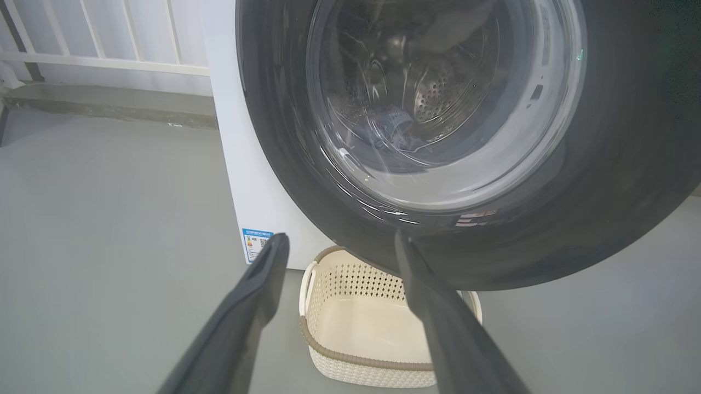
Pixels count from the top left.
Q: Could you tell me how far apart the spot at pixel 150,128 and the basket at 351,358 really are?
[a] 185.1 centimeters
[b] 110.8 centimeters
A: [b]
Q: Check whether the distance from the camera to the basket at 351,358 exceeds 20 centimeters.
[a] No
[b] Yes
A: [b]
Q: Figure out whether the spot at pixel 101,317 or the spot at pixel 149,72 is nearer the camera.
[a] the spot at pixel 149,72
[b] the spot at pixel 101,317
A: [b]
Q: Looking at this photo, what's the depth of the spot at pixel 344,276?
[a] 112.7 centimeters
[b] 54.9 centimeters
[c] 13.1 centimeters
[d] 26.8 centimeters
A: [b]
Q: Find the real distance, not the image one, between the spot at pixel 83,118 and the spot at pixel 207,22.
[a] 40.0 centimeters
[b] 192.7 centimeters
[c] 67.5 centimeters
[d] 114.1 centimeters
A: [d]
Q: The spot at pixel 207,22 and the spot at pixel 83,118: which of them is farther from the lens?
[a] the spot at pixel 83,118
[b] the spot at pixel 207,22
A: [a]
